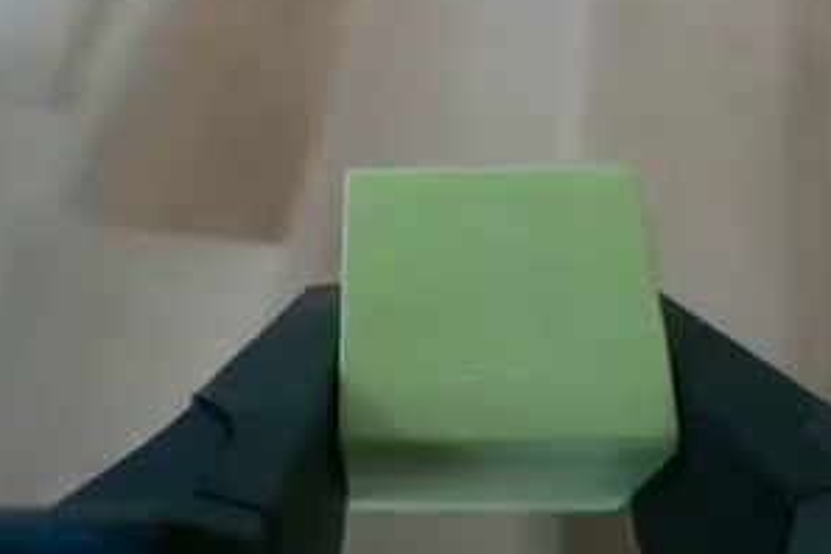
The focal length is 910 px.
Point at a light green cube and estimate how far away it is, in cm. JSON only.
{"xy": [505, 334], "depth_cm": 8.4}
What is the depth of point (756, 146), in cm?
14.5
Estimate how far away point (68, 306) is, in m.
0.139
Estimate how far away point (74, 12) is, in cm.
17.2
